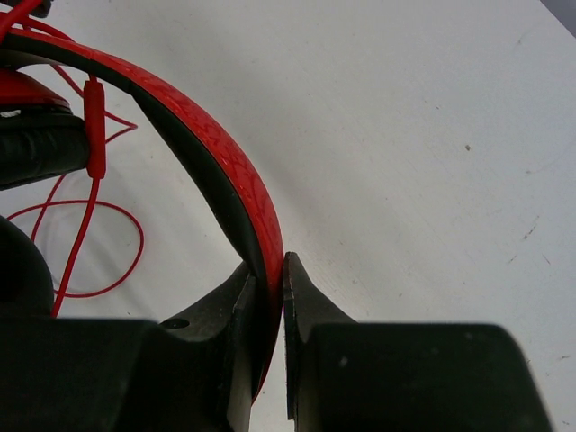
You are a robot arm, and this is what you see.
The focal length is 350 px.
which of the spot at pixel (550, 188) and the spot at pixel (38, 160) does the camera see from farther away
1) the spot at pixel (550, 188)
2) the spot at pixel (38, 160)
1
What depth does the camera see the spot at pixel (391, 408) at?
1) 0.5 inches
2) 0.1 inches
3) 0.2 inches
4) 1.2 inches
4
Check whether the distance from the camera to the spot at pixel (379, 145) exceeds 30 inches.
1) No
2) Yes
1
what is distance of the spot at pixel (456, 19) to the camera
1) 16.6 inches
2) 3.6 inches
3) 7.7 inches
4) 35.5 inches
1
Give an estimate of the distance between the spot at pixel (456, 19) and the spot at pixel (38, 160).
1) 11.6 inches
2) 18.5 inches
2
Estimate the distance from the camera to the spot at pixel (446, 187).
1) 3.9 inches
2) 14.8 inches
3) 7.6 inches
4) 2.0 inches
2
